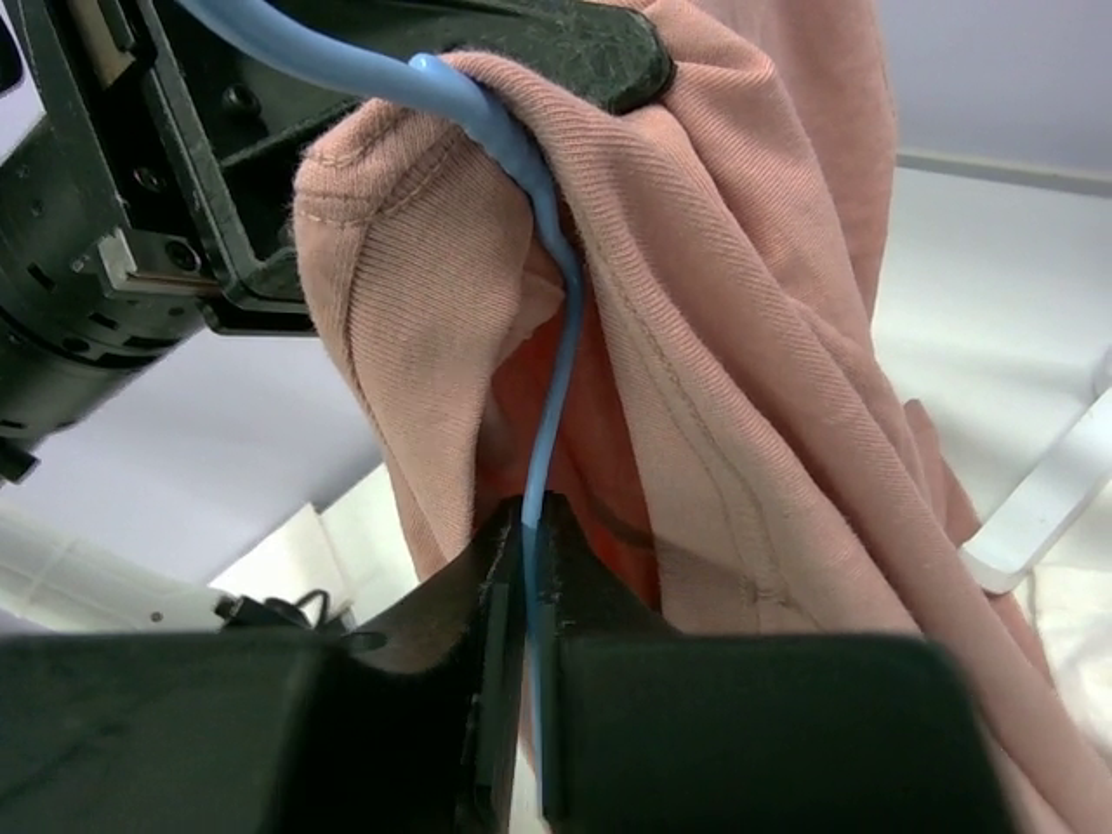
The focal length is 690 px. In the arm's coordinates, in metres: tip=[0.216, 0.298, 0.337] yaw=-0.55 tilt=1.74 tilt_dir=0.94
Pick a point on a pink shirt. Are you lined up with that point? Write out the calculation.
Pink shirt: at (765, 330)
Going straight down, the gripper lands at: (535, 510)
Error right in the image ~ 0.057 m
Error up in the image ~ -0.007 m, ignoring height (the point only appears above the landing spot because of the viewpoint)
Image right, in the arm's axes = (cos(yaw), sin(yaw)) = (cos(-0.55), sin(-0.55)) = (0.853, -0.523)
Image up, in the arm's axes = (-sin(yaw), cos(yaw)) = (0.523, 0.853)
Move = error right * image right + error up * image up = 0.057 * (0.853, -0.523) + (-0.007) * (0.523, 0.853) = (0.045, -0.036) m
Goal = tip + move = (0.216, 0.298) + (0.045, -0.036) = (0.261, 0.262) m
Distance to move = sqrt(0.045**2 + (-0.036)**2) = 0.058 m
Lined up (within 0.02 m)? 0.058 >= 0.02, so no
